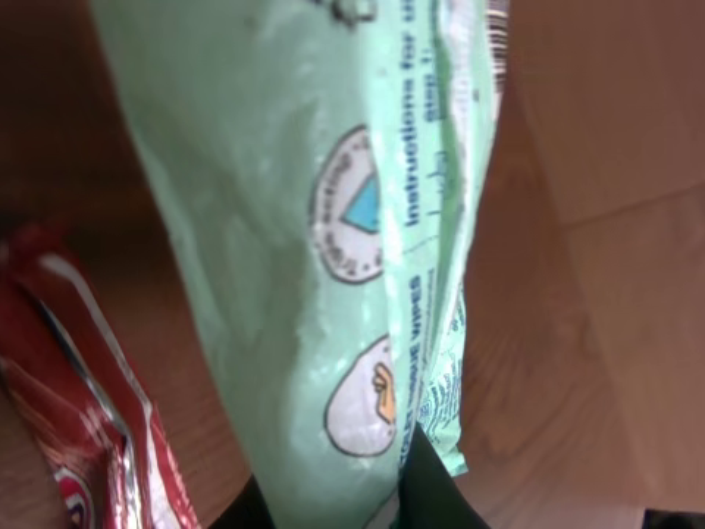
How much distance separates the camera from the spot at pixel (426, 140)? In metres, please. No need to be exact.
0.06 metres

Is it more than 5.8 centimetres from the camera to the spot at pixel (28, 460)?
yes

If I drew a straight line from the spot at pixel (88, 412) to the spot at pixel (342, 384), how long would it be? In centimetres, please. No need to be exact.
13 centimetres

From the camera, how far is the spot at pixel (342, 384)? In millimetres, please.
59 millimetres

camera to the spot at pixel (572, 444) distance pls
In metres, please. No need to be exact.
0.49 metres

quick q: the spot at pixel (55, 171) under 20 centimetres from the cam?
yes

